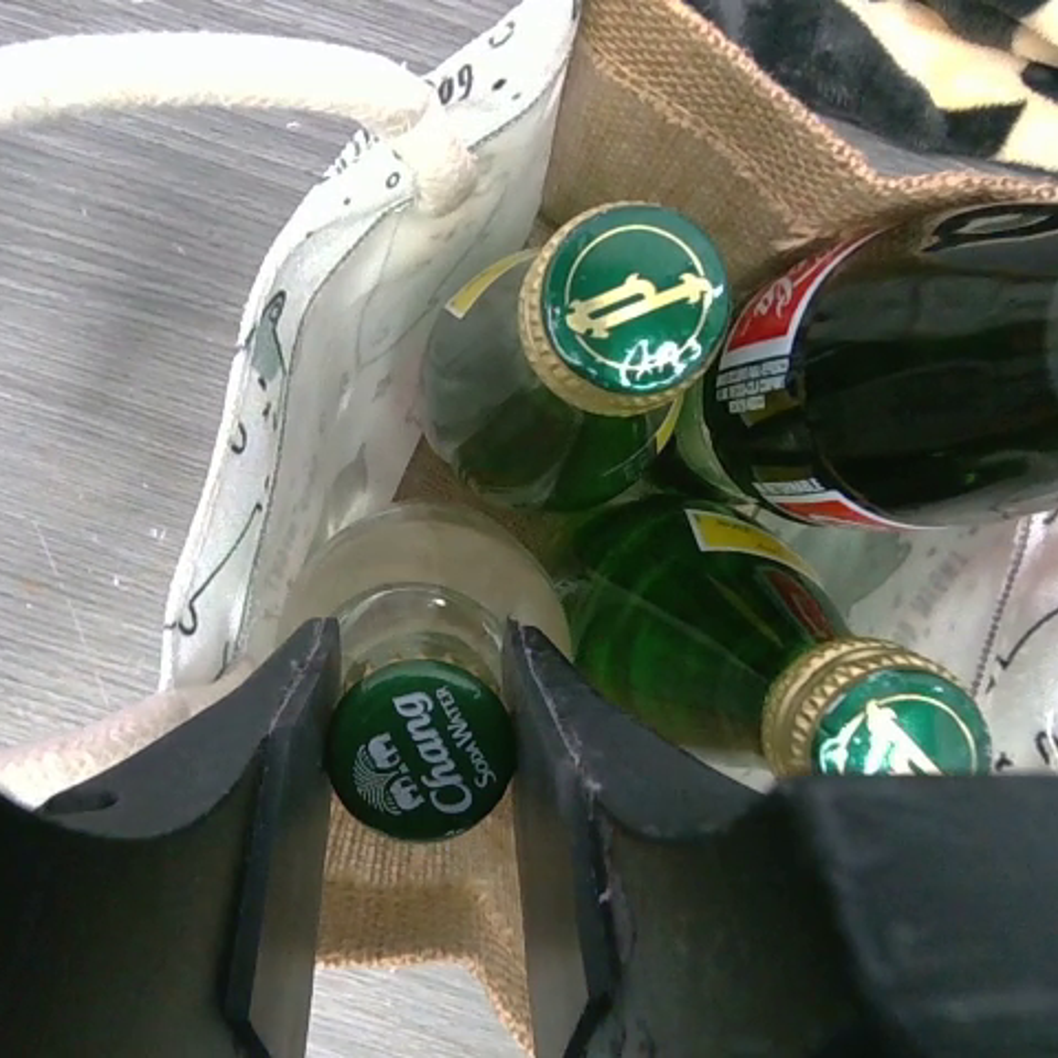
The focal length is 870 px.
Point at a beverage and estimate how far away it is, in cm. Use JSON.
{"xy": [946, 369], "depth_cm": 12.1}
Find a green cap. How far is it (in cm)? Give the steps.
Pixel: (417, 737)
Endpoints: (420, 660), (420, 840)
Apparent size = 840 - 660 = 180 px
Actual size ≈ 2.5 cm
Distance = focal length · actual size / apparent size = 870 · 2.5 / 180 = 12.1 cm
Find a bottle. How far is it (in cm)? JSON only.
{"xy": [424, 583], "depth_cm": 15.6}
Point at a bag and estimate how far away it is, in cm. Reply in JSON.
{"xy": [662, 111], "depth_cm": 16.8}
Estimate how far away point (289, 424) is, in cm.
16.6
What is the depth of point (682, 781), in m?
0.080
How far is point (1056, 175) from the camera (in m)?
0.283
